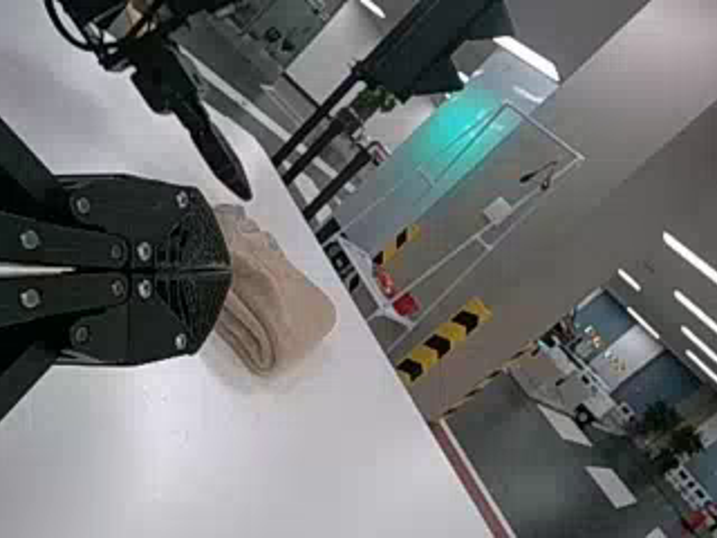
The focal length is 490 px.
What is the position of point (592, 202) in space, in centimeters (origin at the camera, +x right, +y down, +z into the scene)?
(108.6, -30.6, 217.5)

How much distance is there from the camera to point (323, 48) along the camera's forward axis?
10261mm

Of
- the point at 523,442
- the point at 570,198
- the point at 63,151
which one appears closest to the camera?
the point at 63,151

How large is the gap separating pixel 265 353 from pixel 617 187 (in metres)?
2.131

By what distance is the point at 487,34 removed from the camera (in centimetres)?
225.2

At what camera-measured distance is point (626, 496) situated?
6432 mm

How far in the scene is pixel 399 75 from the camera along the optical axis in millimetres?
2232

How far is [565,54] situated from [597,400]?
20.058 feet

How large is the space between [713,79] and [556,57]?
9.539ft

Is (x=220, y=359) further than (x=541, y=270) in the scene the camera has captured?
No

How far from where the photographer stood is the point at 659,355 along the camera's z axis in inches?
490.24

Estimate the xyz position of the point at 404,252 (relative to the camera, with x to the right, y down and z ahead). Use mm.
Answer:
(263, -94, 2731)

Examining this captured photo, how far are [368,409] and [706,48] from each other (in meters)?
2.469

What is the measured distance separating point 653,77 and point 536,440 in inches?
154.48

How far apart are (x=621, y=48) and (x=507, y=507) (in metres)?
2.808

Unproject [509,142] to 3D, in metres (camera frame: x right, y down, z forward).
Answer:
(0.815, -0.680, 2.557)

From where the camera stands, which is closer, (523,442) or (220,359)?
(220,359)

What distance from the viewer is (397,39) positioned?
2.177 meters

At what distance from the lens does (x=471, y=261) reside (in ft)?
8.042

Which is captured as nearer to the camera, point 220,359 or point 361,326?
point 220,359

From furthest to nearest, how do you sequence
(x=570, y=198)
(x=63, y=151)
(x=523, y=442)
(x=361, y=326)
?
1. (x=523, y=442)
2. (x=570, y=198)
3. (x=361, y=326)
4. (x=63, y=151)

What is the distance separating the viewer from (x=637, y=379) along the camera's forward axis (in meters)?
12.641

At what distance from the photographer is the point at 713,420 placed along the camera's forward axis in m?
12.002
